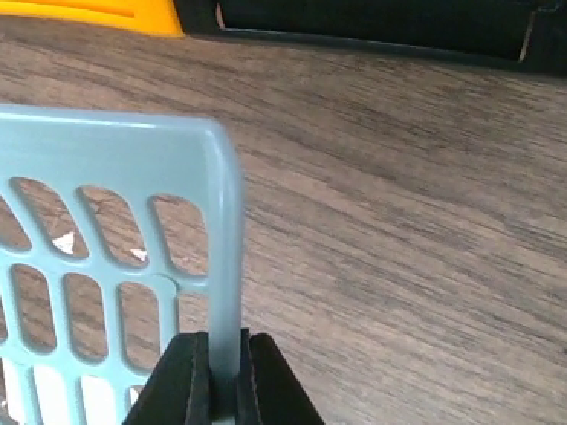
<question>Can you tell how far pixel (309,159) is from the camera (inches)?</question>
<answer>8.6 inches from the camera.</answer>
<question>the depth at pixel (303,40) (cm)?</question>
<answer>Maybe 18.2 centimeters.</answer>
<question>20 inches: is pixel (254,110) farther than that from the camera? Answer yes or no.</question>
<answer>No</answer>
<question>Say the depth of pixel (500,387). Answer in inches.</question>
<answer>About 8.1 inches.</answer>
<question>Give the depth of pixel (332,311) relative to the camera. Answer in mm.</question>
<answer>221 millimeters.</answer>
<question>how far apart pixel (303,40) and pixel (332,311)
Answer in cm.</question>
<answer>I get 9.6 centimeters.</answer>
